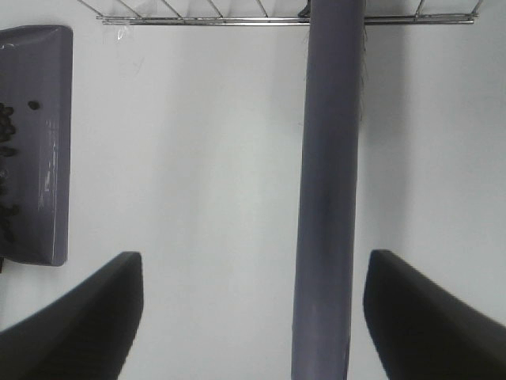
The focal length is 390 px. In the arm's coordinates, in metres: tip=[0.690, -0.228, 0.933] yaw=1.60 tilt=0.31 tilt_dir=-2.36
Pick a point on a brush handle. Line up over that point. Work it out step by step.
Brush handle: at (329, 198)
Going straight down, the gripper lands at: (301, 181)
Gap right in the picture ≈ 0.022 m
Gap up in the picture ≈ 0.011 m, ignoring height (the point only appears below the landing spot because of the viewpoint)
Picture right, in the arm's axes = (cos(yaw), sin(yaw)) = (cos(1.60), sin(1.60)) = (-0.029, 1.000)
Picture up, in the arm's axes = (-sin(yaw), cos(yaw)) = (-1.000, -0.029)
Move = gap right × picture right + gap up × picture up = 0.022 × (-0.029, 1.000) + 0.011 × (-1.000, -0.029) = (-0.012, 0.022) m
Target = tip + move = (0.690, -0.228) + (-0.012, 0.022) = (0.678, -0.206) m
Length of the move = √((-0.012)² + 0.022²) = 0.025 m
Lined up already (within 0.02 m)? 0.025 ≥ 0.02, so no
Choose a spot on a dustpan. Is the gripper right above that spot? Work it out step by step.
Dustpan: at (40, 118)
Going straight down, the gripper lands at: (301, 181)
Gap right in the picture ≈ -0.248 m
Gap up in the picture ≈ 0.047 m
Picture right, in the arm's axes = (cos(yaw), sin(yaw)) = (cos(1.60), sin(1.60)) = (-0.029, 1.000)
Picture up, in the arm's axes = (-sin(yaw), cos(yaw)) = (-1.000, -0.029)
Move = gap right × picture right + gap up × picture up = -0.248 × (-0.029, 1.000) + 0.047 × (-1.000, -0.029) = (-0.040, -0.249) m
Target = tip + move = (0.690, -0.228) + (-0.040, -0.249) = (0.650, -0.477) m
Length of the move = √((-0.040)² + (-0.249)²) = 0.252 m
Lined up (within 0.02 m)? 0.252 ≥ 0.02, so no
